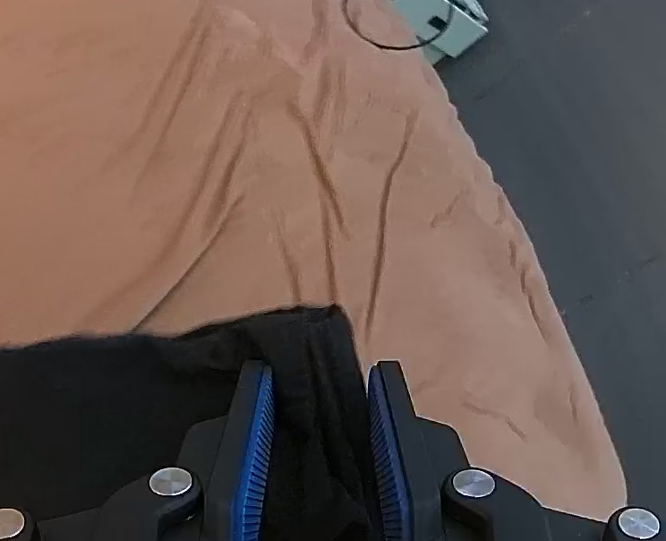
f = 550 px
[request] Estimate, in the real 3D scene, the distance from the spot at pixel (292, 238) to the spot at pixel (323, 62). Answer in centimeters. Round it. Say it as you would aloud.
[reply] twenty-two centimetres
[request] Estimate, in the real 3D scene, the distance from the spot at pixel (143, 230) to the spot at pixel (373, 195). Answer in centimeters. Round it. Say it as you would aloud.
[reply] twenty-five centimetres
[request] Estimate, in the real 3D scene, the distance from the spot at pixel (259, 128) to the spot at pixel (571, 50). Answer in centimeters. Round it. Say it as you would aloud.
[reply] one hundred thirty-two centimetres
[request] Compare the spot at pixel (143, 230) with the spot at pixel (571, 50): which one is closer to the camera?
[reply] the spot at pixel (143, 230)
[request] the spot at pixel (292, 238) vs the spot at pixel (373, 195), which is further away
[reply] the spot at pixel (373, 195)
